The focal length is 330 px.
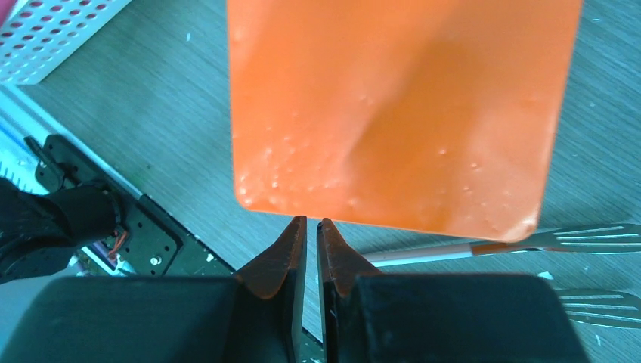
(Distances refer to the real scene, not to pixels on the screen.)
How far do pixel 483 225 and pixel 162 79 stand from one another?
1.006 feet

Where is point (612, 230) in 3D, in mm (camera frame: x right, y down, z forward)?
(215, 32, 234)

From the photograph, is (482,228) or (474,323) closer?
(474,323)

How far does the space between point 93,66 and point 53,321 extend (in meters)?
0.395

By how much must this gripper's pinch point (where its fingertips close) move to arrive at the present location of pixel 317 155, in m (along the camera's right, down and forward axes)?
(0.003, -0.037, 0.061)

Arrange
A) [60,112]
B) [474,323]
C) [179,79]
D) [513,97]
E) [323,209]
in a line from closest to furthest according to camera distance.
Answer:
1. [474,323]
2. [513,97]
3. [323,209]
4. [179,79]
5. [60,112]

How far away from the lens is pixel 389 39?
0.603 feet

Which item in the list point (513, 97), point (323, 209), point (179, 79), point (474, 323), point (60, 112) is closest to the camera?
point (474, 323)

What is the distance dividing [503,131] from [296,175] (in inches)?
4.89

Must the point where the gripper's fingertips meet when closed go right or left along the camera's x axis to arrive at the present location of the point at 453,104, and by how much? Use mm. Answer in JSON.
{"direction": "right", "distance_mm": 79}

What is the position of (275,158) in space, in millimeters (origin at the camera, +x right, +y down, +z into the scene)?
(-27, -18, 219)

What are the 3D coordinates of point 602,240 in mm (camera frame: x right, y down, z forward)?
(210, 40, 237)

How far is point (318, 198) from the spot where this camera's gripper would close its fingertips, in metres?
0.069

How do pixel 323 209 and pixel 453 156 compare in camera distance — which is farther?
pixel 323 209

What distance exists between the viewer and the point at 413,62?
0.183 m

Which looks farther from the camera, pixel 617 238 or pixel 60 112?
pixel 60 112

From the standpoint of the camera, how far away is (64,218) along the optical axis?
30.1cm

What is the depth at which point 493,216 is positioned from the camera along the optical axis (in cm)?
19.2

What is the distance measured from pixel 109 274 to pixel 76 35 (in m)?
0.271

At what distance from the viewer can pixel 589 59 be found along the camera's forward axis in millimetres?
217

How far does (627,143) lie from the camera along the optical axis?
222 millimetres

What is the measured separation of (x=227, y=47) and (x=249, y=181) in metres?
0.138

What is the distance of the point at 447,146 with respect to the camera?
187 mm

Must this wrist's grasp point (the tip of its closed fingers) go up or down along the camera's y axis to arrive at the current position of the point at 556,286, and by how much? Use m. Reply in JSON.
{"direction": "down", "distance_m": 0.062}

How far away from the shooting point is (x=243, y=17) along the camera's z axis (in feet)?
0.667

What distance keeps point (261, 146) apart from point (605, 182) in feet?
0.803

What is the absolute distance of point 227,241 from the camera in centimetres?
33.9
